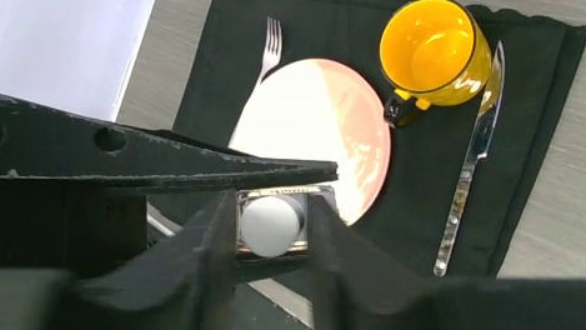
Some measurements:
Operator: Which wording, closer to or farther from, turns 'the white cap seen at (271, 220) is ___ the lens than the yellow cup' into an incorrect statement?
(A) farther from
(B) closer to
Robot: (A)
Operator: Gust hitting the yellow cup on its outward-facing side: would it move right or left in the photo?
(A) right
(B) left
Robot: (B)
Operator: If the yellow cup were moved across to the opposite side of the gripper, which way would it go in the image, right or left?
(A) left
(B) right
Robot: (A)
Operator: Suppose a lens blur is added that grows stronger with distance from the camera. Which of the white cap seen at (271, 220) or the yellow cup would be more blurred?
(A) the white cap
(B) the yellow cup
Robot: (B)
